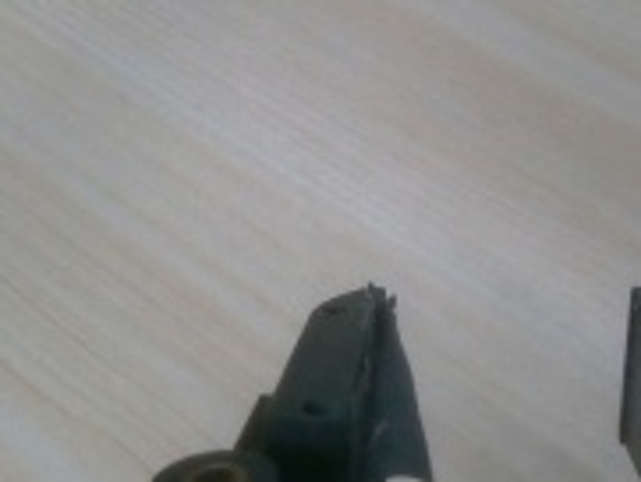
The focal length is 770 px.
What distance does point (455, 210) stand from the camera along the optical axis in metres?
0.169

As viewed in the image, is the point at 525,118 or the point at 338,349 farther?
the point at 525,118

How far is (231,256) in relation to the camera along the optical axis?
0.177 metres

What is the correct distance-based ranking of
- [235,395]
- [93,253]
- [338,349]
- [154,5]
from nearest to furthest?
[338,349]
[235,395]
[93,253]
[154,5]

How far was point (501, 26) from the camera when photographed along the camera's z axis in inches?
7.25

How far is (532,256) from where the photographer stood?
0.161m

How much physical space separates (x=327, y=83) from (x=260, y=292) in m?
0.054

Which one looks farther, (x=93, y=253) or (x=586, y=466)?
(x=93, y=253)

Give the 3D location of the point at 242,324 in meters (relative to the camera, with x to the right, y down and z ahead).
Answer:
(-0.016, 0.018, 0.170)

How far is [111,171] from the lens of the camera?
0.192 metres

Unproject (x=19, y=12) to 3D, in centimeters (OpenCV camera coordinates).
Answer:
(-7.6, -5.9, 21.8)

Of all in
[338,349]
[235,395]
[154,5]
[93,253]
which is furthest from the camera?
[154,5]

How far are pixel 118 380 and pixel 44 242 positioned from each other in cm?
4.0

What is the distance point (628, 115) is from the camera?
0.552ft

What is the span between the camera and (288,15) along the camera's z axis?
19.9 centimetres

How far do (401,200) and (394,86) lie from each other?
3.0 centimetres

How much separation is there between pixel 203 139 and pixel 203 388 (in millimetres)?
60

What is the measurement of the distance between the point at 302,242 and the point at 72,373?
5.7cm

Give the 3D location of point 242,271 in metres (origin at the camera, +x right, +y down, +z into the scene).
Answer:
(-0.017, 0.007, 0.175)

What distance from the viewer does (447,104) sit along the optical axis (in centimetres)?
17.9

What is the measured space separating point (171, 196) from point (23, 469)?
6.7cm

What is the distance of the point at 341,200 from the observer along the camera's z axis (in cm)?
17.6

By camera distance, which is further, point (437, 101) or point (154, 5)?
point (154, 5)
